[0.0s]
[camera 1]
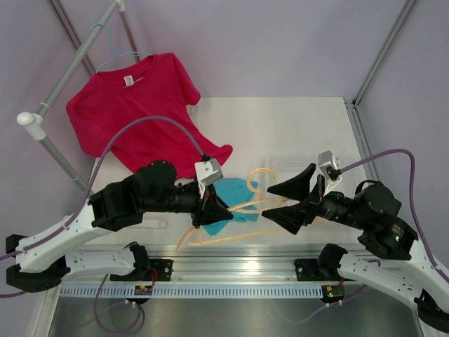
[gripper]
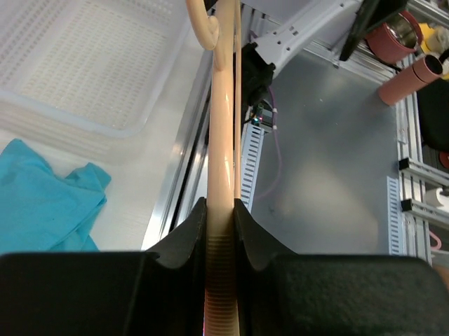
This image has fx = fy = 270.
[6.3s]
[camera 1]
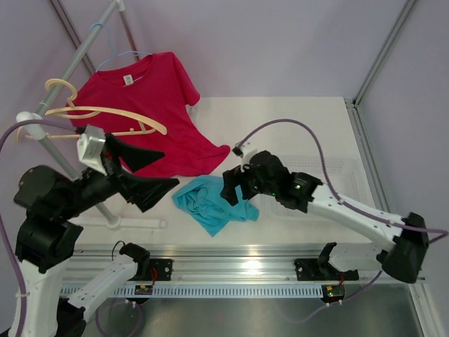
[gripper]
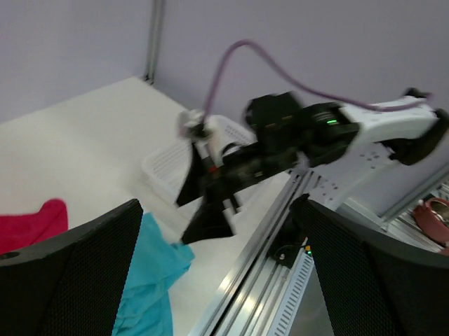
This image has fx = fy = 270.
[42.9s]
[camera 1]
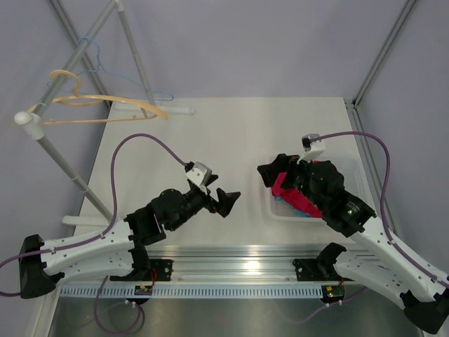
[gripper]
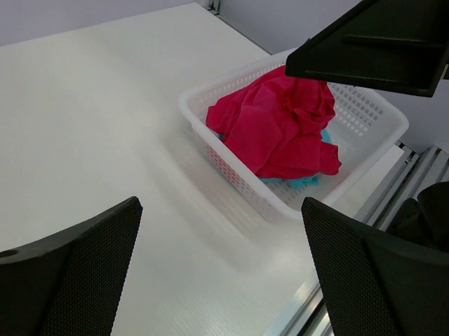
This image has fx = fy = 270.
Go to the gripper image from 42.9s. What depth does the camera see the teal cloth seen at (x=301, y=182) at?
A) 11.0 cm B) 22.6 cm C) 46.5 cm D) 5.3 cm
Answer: C)
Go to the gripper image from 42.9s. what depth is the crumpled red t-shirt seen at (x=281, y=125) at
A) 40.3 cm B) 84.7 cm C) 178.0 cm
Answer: A)
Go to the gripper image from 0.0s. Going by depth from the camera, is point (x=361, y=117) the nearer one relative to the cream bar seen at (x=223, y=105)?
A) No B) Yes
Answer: A)
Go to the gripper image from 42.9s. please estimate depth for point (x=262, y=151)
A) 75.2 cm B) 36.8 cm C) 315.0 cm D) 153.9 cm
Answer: B)
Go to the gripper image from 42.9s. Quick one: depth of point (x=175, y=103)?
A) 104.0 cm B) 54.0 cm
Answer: B)
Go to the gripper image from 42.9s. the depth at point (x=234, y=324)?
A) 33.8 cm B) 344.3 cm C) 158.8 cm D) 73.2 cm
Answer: A)
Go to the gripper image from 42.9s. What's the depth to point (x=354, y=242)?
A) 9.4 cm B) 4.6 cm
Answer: A)
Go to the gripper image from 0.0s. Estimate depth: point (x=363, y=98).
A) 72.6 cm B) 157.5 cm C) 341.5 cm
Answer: A)
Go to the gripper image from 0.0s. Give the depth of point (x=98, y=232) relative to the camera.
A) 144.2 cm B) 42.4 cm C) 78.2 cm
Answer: B)
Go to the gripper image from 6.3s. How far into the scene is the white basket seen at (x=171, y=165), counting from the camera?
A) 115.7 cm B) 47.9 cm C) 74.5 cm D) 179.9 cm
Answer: C)
